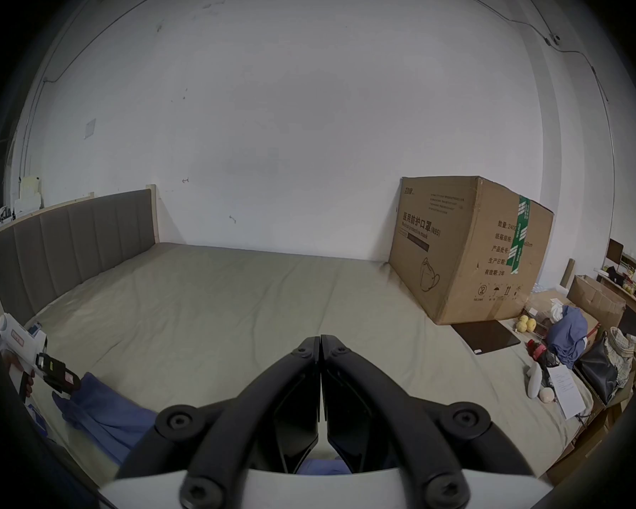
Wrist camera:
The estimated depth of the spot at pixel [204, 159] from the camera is 96 centimetres.
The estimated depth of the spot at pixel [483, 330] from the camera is 54 centimetres.
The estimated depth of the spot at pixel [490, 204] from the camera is 44 centimetres.
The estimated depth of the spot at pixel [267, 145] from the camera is 95 centimetres.
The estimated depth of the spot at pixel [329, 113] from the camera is 89 centimetres.
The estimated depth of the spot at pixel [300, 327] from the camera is 55 centimetres.
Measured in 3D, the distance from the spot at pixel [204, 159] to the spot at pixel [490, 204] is 134 centimetres.
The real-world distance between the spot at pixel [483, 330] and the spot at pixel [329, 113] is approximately 121 centimetres.
